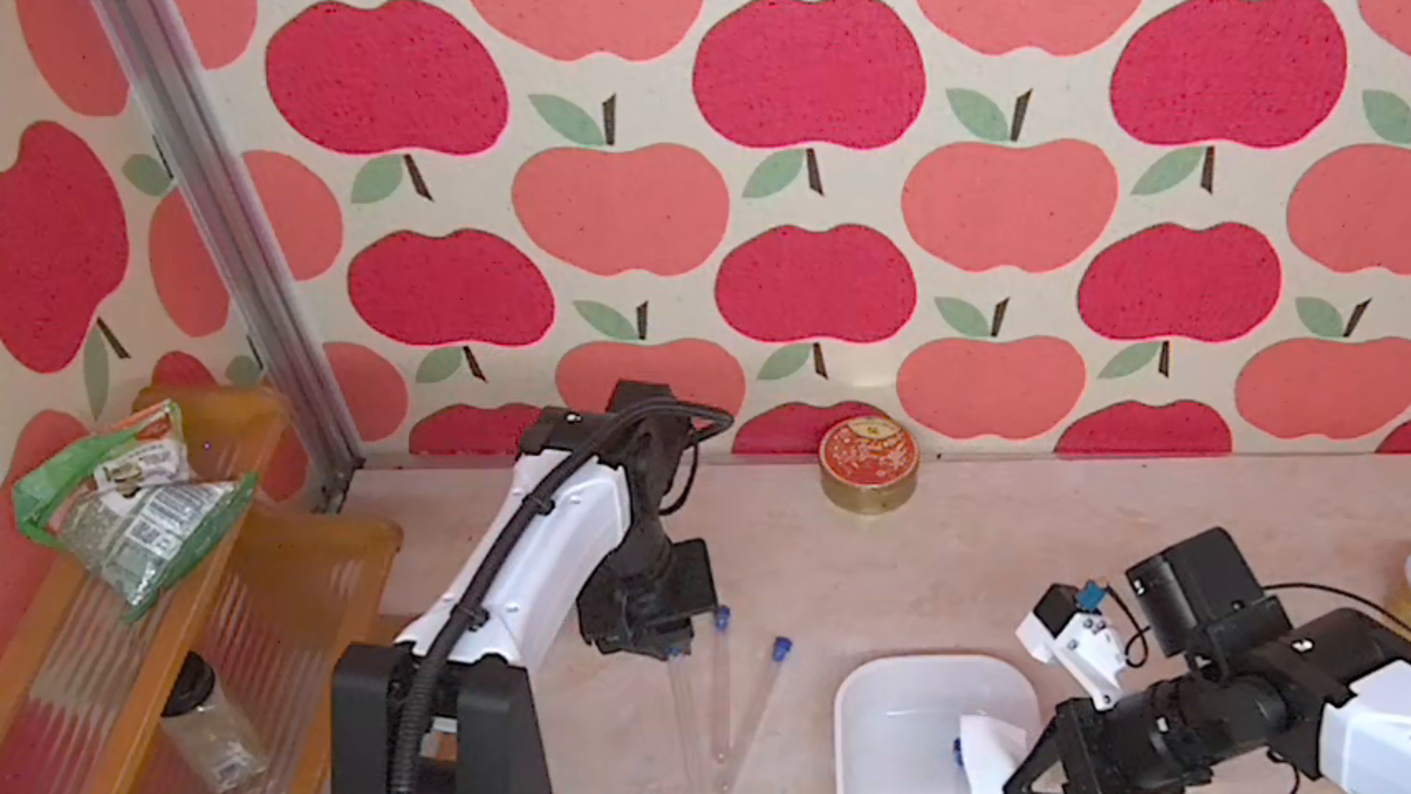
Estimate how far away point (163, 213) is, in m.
0.97
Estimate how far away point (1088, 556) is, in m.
1.15
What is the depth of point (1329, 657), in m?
0.61
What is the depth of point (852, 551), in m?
1.17
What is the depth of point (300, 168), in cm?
101.6
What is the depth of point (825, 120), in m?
1.00
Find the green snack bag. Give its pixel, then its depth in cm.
(126, 503), 74.4 cm
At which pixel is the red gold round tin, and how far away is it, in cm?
(868, 463), 117.7 cm
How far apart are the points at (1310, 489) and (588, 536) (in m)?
0.80
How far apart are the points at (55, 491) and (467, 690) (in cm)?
40.4
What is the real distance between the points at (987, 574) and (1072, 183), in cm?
35.7
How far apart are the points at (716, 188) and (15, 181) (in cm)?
50.0
